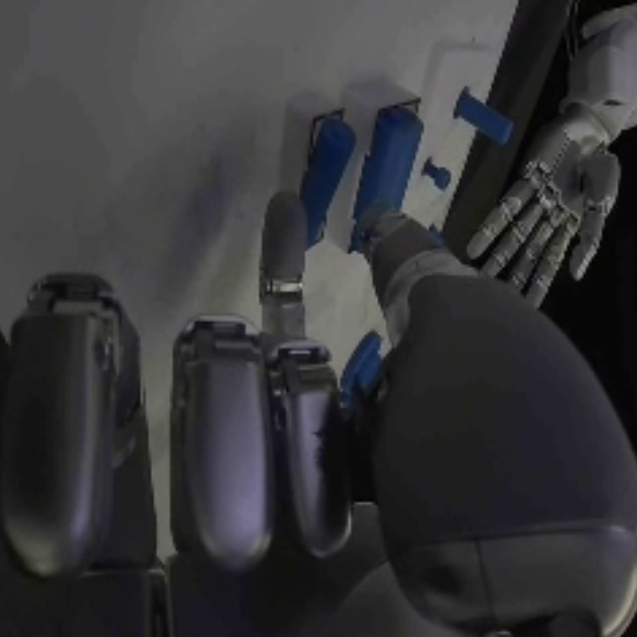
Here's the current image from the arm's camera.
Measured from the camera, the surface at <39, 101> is 74 mm away.
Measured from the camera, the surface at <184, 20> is 93 mm away.
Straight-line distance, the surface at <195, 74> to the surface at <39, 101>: 50 mm.
